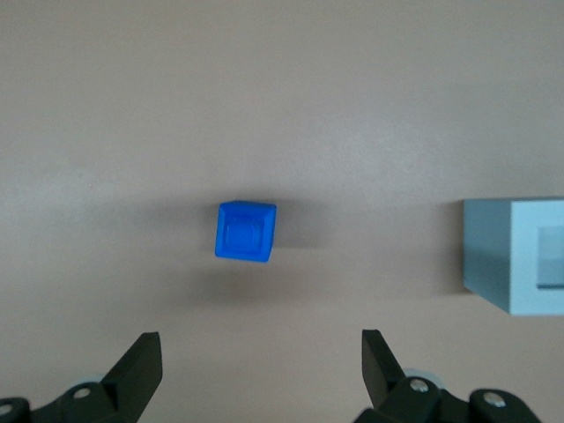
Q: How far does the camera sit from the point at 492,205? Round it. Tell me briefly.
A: Approximately 0.29 metres.
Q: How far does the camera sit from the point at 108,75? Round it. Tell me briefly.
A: Approximately 0.35 metres.
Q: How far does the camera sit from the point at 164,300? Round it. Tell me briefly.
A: Approximately 0.36 metres.
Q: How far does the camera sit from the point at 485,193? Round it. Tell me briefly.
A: Approximately 0.34 metres.
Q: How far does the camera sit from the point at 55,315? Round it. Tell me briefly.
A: Approximately 0.37 metres.
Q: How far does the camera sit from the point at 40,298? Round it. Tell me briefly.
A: Approximately 0.37 metres.
